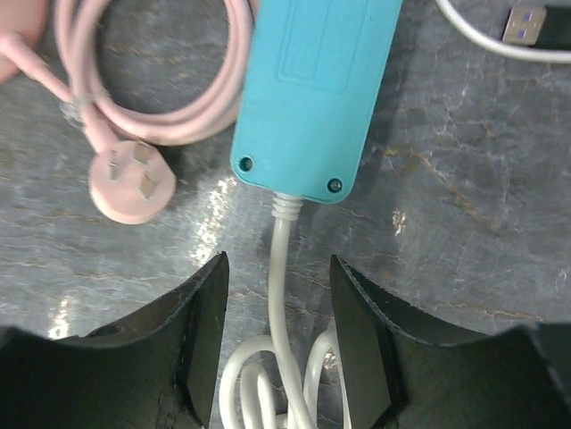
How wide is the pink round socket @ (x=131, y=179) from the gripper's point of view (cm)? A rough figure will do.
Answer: about 4 cm
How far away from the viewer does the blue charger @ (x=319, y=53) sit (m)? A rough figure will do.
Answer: about 0.13 m
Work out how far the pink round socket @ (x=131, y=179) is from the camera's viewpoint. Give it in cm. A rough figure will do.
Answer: about 15 cm
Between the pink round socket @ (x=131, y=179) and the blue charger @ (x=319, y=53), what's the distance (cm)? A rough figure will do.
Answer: about 10 cm
